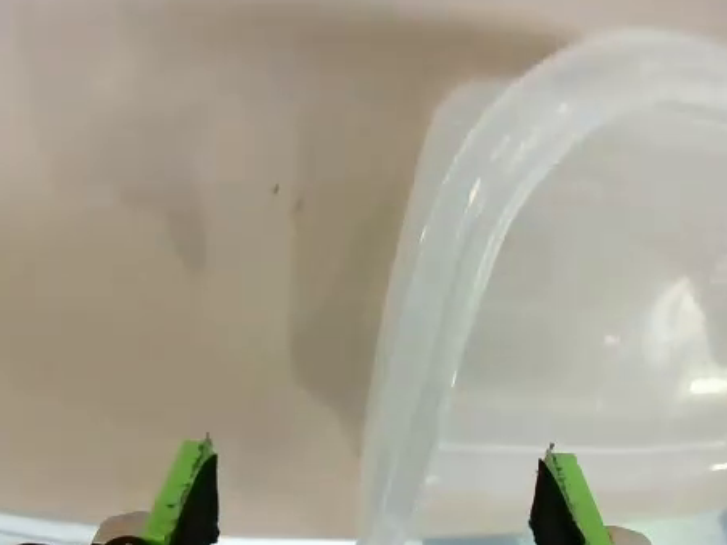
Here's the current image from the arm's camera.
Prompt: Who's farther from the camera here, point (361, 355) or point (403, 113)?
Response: point (361, 355)

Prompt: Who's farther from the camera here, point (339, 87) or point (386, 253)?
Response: point (386, 253)

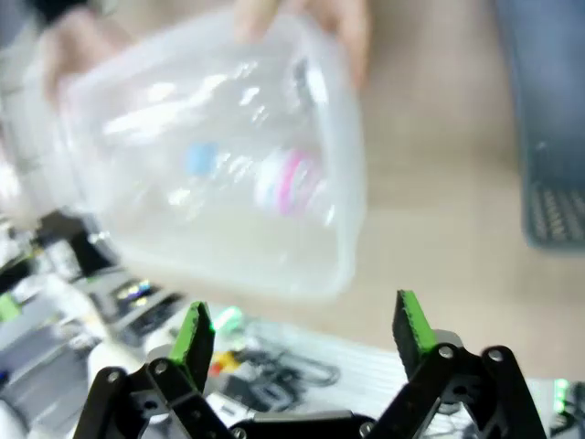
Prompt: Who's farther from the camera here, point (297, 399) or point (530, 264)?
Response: point (297, 399)

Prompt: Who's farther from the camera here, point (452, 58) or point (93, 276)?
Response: point (93, 276)

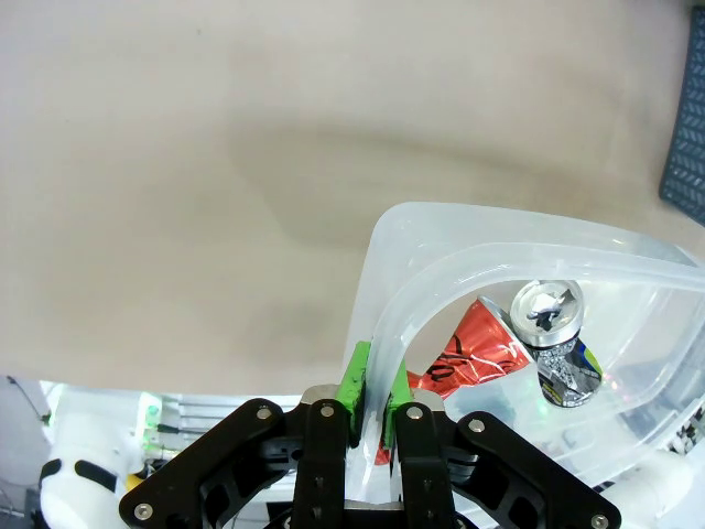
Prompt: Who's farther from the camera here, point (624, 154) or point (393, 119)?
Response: point (624, 154)

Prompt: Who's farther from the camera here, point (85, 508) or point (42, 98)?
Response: point (85, 508)

